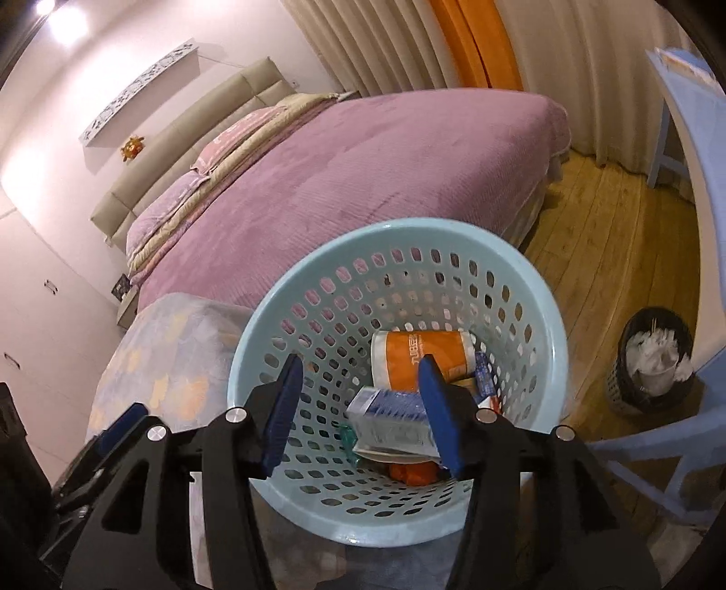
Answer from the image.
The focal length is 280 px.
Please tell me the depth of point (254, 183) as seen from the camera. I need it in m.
About 1.154 meters
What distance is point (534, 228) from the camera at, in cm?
About 95.8 centimeters
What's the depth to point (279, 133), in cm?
About 144.3 centimeters
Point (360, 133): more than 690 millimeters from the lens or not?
Yes
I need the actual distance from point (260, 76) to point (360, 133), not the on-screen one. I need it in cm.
About 158.2 centimeters
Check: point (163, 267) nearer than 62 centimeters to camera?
No
